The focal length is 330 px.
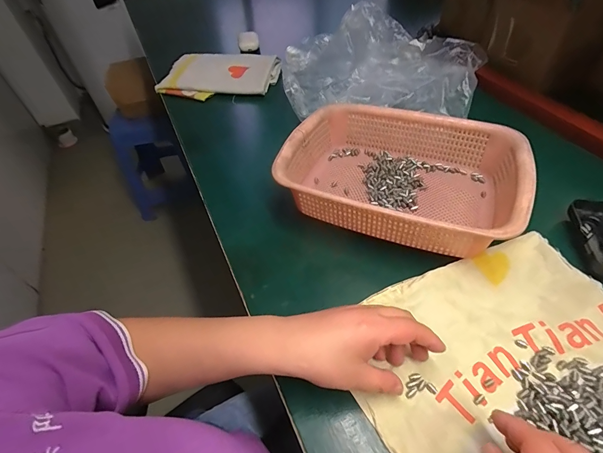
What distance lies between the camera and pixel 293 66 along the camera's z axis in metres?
0.649

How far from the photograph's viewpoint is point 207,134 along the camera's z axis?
725 mm

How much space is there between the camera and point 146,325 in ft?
1.060

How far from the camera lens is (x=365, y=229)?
0.410 metres

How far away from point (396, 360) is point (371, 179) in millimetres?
262

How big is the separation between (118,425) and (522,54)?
2.758ft

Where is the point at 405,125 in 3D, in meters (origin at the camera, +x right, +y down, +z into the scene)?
(0.156, -0.151, 0.499)

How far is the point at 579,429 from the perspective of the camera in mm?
270

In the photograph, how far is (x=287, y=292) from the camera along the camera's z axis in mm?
392

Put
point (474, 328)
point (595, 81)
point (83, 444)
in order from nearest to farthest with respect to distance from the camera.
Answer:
point (83, 444)
point (474, 328)
point (595, 81)

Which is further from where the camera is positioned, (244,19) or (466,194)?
(244,19)

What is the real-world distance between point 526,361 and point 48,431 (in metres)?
0.378

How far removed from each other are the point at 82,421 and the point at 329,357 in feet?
0.552

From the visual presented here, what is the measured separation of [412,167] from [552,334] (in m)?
0.273

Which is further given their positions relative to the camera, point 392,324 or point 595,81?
point 595,81

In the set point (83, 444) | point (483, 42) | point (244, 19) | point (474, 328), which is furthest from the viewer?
point (244, 19)

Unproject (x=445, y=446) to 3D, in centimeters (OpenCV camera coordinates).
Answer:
(12.0, 18.2, 28.1)

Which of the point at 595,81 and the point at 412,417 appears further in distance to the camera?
the point at 595,81

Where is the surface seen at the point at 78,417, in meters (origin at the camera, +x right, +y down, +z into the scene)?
(-0.137, 0.117, 0.208)

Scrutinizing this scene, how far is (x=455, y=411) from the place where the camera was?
0.297 metres

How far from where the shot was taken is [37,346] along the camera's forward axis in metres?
0.233

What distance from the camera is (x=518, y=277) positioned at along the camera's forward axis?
14.88 inches

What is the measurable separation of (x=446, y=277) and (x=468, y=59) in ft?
1.295
